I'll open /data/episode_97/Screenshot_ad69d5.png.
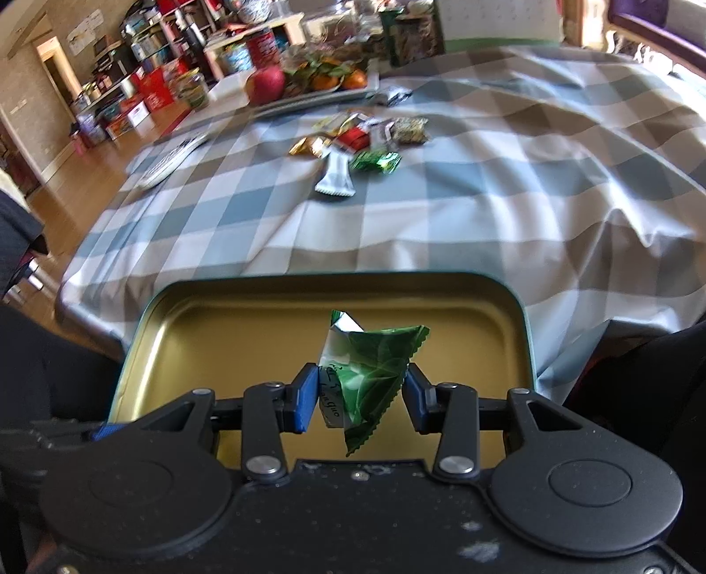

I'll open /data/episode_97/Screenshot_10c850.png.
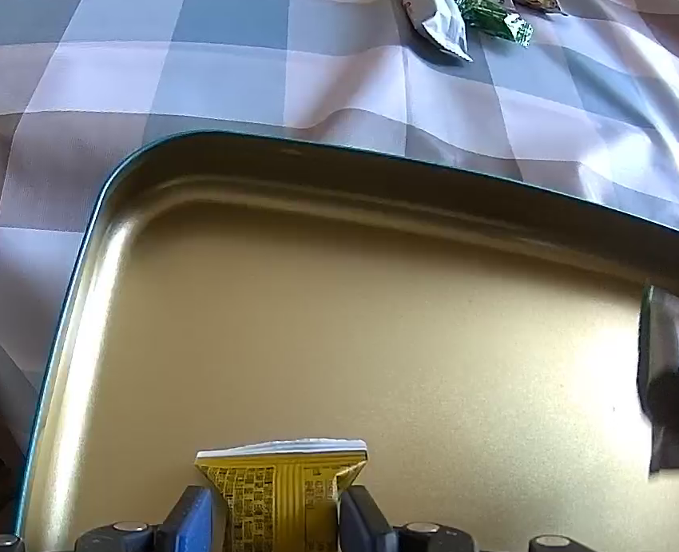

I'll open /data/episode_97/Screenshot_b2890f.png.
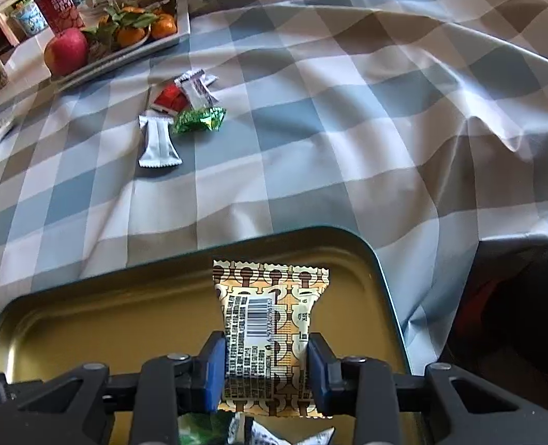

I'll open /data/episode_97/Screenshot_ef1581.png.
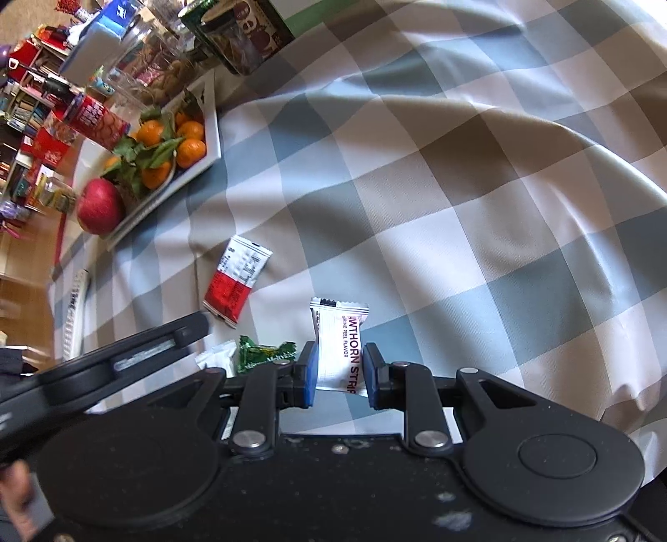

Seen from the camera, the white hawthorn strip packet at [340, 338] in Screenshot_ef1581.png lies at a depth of 13.9 cm.
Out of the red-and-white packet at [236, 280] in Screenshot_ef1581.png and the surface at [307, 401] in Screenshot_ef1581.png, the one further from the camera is the red-and-white packet at [236, 280] in Screenshot_ef1581.png.
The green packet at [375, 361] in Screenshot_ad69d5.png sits 13.1 cm from the camera.
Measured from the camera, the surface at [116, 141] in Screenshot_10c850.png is 25.3 cm away.
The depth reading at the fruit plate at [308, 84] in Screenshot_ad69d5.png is 49.3 cm.
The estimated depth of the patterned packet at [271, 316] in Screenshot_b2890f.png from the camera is 13.8 cm.
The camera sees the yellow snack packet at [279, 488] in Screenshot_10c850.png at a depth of 14.2 cm.
